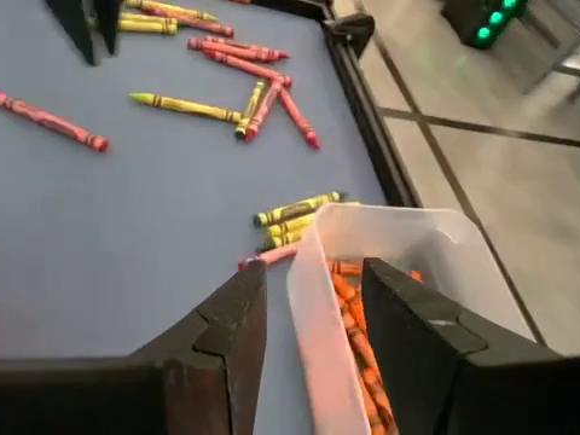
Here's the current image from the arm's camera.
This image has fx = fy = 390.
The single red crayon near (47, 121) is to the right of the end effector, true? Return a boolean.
False
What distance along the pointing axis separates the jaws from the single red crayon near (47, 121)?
18.0 cm
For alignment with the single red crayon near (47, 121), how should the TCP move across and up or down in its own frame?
Left by 17.0 cm, then up by 2.0 cm
